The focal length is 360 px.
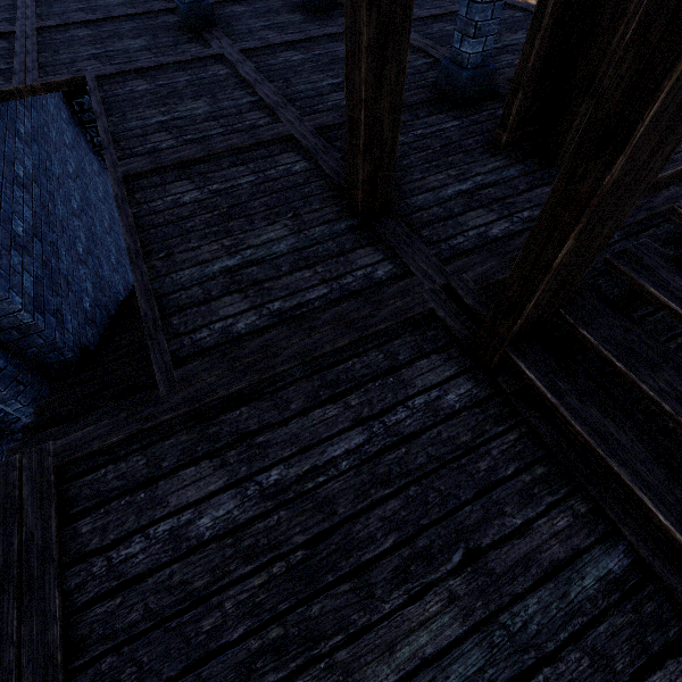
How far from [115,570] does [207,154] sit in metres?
3.99

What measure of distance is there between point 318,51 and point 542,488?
23.0 feet

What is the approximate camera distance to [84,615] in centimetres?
176

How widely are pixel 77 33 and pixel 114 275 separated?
446 centimetres

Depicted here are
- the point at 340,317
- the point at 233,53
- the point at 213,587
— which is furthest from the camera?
the point at 233,53

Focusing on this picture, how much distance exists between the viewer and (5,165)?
508 centimetres

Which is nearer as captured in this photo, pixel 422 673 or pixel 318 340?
pixel 422 673

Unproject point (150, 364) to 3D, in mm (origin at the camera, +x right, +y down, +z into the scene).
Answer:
(-2145, 262, 4123)

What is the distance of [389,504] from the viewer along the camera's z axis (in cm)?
202

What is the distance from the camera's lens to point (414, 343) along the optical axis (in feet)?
8.61

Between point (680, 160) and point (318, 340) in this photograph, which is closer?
point (680, 160)

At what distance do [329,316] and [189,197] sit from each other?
84.9 inches

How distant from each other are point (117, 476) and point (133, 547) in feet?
1.36

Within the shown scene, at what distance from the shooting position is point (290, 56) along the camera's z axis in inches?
231

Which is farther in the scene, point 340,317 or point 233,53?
point 233,53

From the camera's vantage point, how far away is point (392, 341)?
2638 millimetres

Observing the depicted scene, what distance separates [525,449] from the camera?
2.17 m

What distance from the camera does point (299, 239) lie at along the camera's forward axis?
3.30 m

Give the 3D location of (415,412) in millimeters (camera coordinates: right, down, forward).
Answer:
(478, 453, 2324)

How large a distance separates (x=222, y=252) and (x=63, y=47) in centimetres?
645

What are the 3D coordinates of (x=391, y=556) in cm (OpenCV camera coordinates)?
(26, 111, 188)

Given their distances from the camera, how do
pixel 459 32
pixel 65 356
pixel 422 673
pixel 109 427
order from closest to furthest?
pixel 422 673 < pixel 109 427 < pixel 459 32 < pixel 65 356

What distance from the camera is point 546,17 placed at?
9.74ft
